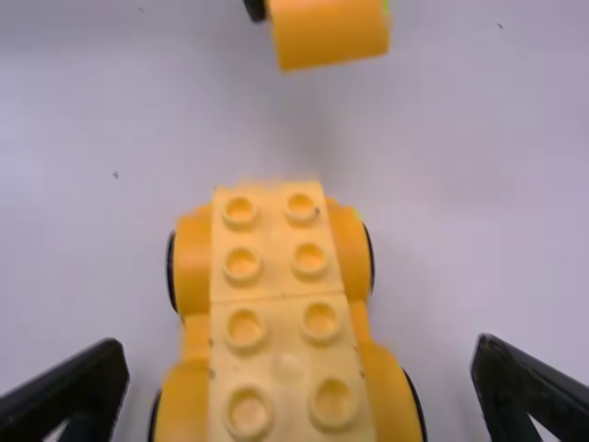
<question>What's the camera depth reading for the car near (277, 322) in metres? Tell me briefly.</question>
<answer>Looks like 0.08m.</answer>
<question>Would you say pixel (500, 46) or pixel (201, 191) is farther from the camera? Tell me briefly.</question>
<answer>Probably pixel (500, 46).</answer>
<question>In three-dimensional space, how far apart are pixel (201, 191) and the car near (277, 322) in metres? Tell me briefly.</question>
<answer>Best guess: 0.09m.</answer>
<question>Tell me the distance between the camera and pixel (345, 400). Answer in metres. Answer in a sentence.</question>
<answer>I'd say 0.07m.</answer>
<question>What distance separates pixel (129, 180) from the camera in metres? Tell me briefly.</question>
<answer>0.16m or so.</answer>
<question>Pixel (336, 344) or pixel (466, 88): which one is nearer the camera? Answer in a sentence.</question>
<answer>Pixel (336, 344) is closer.</answer>
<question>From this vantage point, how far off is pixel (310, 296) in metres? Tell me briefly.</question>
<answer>Estimated at 0.08m.</answer>
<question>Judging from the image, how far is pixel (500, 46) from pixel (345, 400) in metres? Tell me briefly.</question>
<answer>0.28m</answer>
